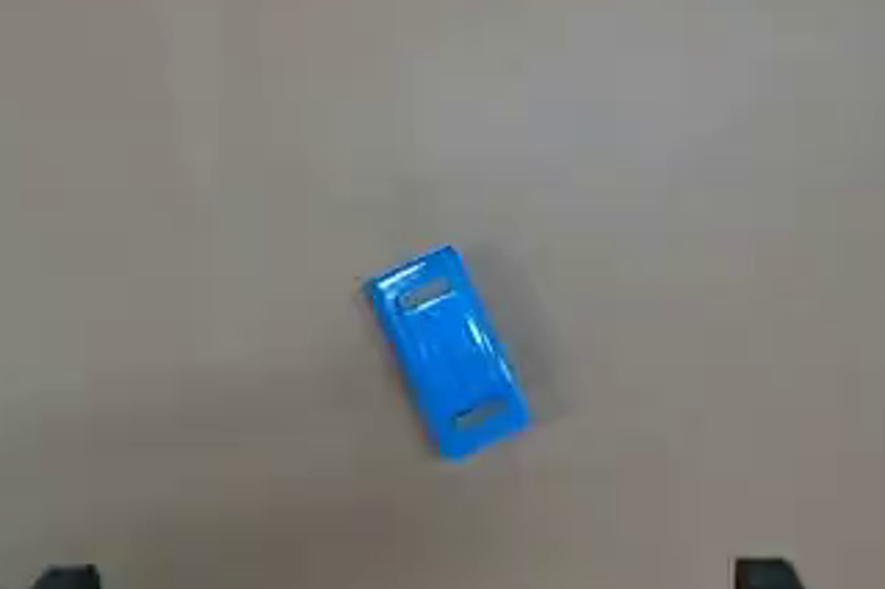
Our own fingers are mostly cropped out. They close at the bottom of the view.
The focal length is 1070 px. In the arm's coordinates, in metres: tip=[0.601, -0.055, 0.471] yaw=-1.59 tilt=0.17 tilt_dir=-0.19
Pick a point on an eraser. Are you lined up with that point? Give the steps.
Eraser: at (443, 352)
Spot straight below the gripper: (453, 332)
Offset right in the picture ~ -0.006 m
Offset up in the picture ~ -0.011 m
Picture right, in the arm's axes = (cos(yaw), sin(yaw)) = (cos(-1.59), sin(-1.59)) = (-0.019, -1.000)
Picture up, in the arm's axes = (-sin(yaw), cos(yaw)) = (1.000, -0.019)
Move = offset right * picture right + offset up * picture up = -0.006 * (-0.019, -1.000) + (-0.011) * (1.000, -0.019) = (-0.011, 0.006) m
Target = tip + move = (0.601, -0.055) + (-0.011, 0.006) = (0.590, -0.049) m
Distance to move = sqrt((-0.011)**2 + 0.006**2) = 0.013 m
Lined up (within 0.02 m)? 0.013 < 0.02, so yes
